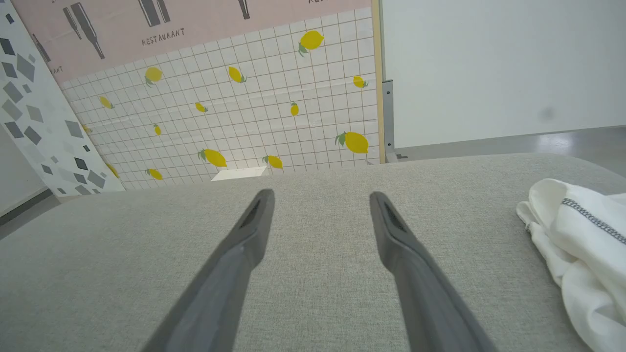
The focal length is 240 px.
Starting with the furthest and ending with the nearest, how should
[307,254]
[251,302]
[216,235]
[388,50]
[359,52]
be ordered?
1. [388,50]
2. [359,52]
3. [216,235]
4. [307,254]
5. [251,302]

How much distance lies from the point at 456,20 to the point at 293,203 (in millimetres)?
906

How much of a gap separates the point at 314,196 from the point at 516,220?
22.7 centimetres

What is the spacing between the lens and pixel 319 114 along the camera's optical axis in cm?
85.6

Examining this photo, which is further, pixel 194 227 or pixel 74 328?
pixel 194 227

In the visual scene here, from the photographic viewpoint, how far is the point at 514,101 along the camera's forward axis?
907mm

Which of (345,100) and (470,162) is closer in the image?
(470,162)

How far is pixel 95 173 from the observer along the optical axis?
1176mm

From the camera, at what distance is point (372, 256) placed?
0.739 ft

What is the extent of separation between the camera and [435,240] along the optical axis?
230 millimetres

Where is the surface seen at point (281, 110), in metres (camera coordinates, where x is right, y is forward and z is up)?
(-0.113, 0.870, 0.236)

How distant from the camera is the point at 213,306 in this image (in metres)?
0.061

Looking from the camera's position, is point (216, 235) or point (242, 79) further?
point (242, 79)

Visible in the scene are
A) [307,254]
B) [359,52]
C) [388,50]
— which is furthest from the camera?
[388,50]

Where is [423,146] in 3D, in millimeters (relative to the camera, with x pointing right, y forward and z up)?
(490, 1071, 127)

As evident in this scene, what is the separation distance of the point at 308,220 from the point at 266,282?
0.305ft

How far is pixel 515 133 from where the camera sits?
3.173 ft

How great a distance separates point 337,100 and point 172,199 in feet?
1.967

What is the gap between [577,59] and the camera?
0.806m

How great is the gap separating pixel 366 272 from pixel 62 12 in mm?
1293

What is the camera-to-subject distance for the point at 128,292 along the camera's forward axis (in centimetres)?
23.8

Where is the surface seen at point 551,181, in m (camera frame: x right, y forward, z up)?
(0.194, 0.189, -0.005)

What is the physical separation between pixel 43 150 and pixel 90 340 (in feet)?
5.038
